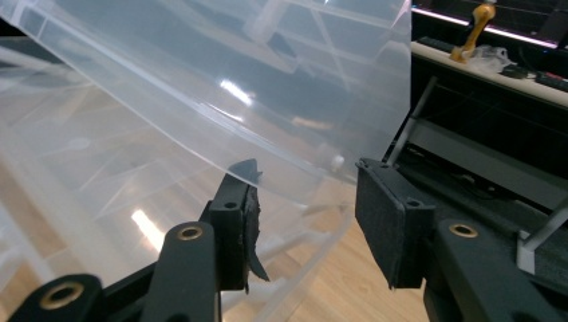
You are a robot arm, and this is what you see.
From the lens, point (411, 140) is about 160.9 cm away.
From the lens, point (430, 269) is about 7.0 cm away.
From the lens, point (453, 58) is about 108.0 cm away.
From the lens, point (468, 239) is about 6.5 cm away.
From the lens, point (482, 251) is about 6.1 cm away.
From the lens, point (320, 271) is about 30.2 cm away.
